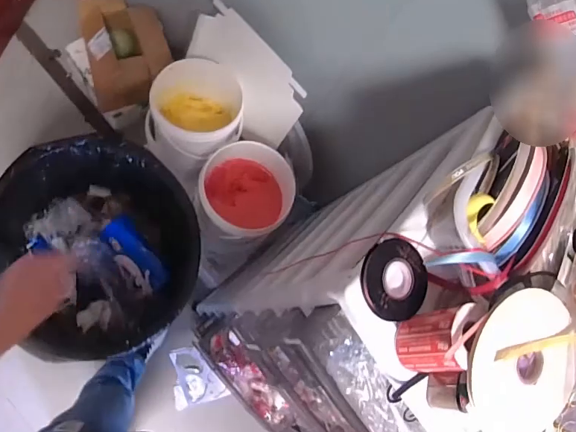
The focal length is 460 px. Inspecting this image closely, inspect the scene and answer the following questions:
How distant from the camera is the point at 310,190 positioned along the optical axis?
1.329 m

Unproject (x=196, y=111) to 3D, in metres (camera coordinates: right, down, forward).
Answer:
(-0.236, -0.279, 1.191)

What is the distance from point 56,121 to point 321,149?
99.9 cm

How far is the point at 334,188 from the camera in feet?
3.999

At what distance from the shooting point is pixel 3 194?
0.877 meters

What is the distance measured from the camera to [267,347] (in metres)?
0.642

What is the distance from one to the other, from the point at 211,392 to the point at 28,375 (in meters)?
0.708

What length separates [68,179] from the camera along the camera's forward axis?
1014 millimetres

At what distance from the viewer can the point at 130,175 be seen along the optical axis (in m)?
1.030

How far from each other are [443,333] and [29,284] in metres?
0.450

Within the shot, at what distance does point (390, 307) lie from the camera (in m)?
0.512

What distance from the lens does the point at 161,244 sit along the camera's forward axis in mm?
1068

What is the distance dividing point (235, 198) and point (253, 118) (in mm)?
207

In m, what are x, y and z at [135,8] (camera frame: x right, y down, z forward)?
(-0.448, -0.674, 1.307)

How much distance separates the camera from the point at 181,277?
1009 mm

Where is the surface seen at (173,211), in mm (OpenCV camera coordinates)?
(-258, -10, 1014)
